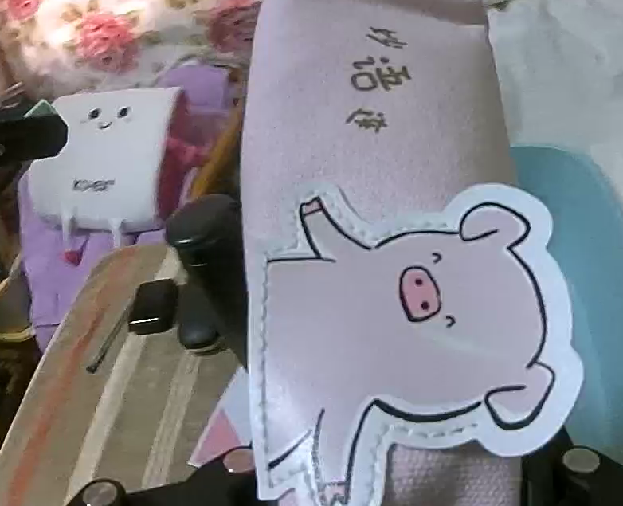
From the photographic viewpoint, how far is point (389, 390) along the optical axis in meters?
0.077

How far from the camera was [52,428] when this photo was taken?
0.536 metres

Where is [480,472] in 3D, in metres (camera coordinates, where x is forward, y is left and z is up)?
(0.071, -0.026, -0.037)

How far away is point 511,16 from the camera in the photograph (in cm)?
74.5

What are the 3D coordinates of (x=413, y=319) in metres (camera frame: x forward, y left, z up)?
(0.082, -0.017, -0.011)

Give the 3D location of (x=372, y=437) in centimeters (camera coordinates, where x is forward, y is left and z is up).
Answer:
(7.4, -0.9, -2.9)

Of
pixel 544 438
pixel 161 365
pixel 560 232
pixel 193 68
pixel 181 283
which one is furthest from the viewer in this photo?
pixel 193 68

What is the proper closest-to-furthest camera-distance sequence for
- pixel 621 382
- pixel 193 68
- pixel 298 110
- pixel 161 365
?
pixel 298 110 → pixel 621 382 → pixel 161 365 → pixel 193 68

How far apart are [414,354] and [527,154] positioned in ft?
1.405

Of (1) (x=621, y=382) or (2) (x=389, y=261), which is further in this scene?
(1) (x=621, y=382)

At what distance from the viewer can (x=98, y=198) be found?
941mm

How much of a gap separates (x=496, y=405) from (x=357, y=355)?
0.024 m

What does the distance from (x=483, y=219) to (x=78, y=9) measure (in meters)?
1.414

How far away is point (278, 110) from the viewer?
11.3cm

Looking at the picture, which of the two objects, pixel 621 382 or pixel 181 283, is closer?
pixel 621 382

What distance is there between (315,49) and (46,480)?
583 millimetres

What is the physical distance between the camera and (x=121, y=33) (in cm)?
116.7

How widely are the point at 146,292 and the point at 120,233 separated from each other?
342mm

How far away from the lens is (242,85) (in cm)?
109.5

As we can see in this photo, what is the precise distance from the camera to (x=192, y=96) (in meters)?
1.060

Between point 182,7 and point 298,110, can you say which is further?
point 182,7

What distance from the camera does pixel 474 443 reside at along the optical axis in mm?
72

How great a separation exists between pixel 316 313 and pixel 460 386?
0.028 m
